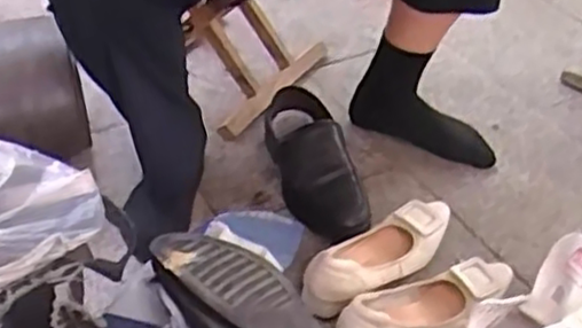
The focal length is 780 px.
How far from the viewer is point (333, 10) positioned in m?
1.43

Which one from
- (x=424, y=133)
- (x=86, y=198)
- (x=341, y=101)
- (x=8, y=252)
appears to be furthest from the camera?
(x=341, y=101)

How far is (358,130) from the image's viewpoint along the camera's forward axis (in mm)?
1187

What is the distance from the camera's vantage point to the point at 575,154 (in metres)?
1.16

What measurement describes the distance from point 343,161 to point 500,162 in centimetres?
26.6

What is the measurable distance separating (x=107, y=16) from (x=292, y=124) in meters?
0.39

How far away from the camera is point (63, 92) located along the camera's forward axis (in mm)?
1063

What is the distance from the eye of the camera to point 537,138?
1.19 m

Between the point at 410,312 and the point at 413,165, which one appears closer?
the point at 410,312

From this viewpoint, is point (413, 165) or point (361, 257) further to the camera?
point (413, 165)

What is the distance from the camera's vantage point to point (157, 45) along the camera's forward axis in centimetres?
87.1

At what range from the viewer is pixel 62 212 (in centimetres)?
74.0

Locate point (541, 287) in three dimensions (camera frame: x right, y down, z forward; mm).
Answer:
(277, 136, 854)

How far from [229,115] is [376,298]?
42.5 centimetres

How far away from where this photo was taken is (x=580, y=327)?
2.694ft

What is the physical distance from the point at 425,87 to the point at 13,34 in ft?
2.02

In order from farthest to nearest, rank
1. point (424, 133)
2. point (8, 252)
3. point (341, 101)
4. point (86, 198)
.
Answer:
point (341, 101), point (424, 133), point (86, 198), point (8, 252)

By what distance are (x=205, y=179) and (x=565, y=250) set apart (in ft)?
1.65

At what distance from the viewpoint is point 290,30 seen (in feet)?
4.41

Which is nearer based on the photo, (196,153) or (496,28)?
(196,153)

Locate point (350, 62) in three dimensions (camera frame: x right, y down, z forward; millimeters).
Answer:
(101, -174, 1334)

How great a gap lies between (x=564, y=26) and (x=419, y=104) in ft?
1.41

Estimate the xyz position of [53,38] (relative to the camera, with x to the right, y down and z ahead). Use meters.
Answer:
(-0.322, -0.170, 1.066)
